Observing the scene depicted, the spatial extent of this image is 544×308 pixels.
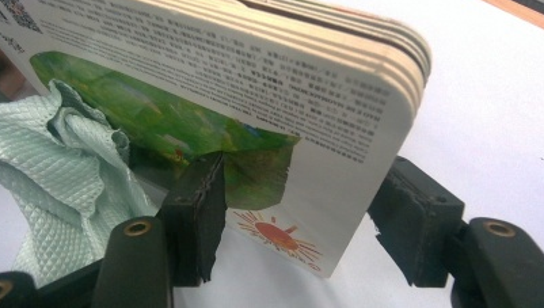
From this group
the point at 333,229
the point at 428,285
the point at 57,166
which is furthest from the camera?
the point at 57,166

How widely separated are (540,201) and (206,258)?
0.198 meters

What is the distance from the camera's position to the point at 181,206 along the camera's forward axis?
0.068 metres

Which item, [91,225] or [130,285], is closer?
[130,285]

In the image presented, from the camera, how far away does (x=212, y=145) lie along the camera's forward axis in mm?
92

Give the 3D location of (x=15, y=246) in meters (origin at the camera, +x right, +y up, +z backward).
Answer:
(-0.146, -0.053, -0.166)

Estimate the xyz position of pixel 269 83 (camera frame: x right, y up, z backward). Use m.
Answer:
(-0.001, 0.015, -0.063)

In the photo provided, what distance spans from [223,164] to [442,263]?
0.213ft

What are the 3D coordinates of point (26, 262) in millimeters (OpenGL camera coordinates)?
(-119, -53, -141)

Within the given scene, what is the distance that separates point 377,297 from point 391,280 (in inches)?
0.46

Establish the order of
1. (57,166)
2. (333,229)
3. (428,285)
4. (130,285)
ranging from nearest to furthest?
1. (130,285)
2. (428,285)
3. (333,229)
4. (57,166)

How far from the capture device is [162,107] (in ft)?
0.295

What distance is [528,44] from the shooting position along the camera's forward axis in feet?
0.843

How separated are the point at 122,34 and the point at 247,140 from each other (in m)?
0.041

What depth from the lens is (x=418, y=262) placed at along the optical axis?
7.2cm

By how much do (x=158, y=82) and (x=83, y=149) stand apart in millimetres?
74

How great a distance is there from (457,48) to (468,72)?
3.3cm

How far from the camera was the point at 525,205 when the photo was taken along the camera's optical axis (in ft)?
0.559

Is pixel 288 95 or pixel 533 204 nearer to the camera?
pixel 288 95

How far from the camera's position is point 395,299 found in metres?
0.144

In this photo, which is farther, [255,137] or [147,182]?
[147,182]

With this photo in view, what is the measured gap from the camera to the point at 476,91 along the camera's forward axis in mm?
226

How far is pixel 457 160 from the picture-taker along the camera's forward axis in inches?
7.46
